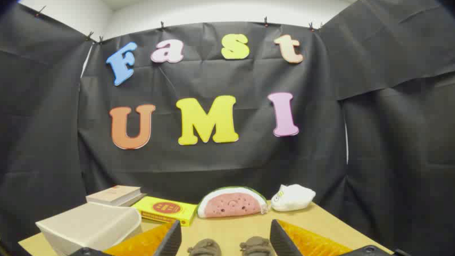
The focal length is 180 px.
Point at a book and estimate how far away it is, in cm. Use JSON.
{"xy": [115, 195], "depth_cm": 68.4}
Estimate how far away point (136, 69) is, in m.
1.110
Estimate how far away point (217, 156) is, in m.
1.071
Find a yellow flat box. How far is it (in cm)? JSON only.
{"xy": [165, 209], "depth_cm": 69.7}
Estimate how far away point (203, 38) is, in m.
1.139
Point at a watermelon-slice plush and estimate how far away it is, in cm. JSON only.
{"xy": [231, 202], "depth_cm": 73.4}
